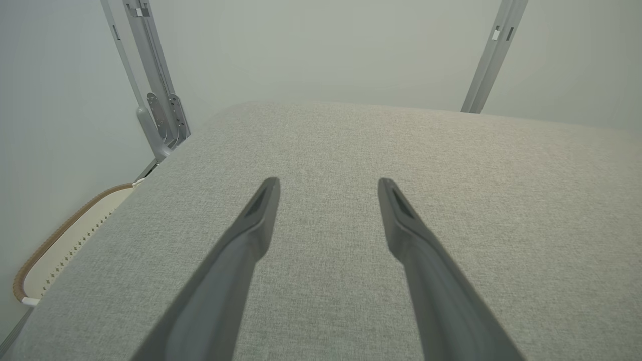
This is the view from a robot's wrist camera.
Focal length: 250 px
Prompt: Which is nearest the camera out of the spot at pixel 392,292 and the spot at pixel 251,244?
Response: The spot at pixel 251,244

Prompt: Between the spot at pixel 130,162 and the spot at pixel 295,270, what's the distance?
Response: Around 74.4 centimetres

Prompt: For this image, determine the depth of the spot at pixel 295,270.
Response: Around 20.1 centimetres

